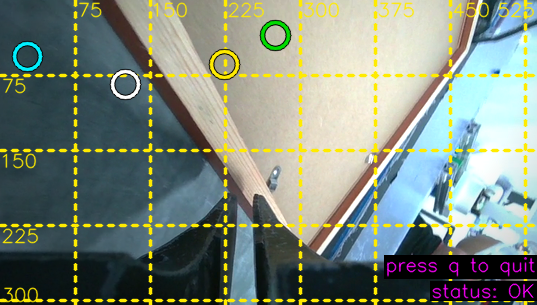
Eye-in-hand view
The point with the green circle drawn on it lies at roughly 0.15 m from the camera.
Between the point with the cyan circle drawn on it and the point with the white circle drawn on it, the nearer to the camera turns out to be the point with the cyan circle drawn on it.
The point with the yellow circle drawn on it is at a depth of 0.13 m.
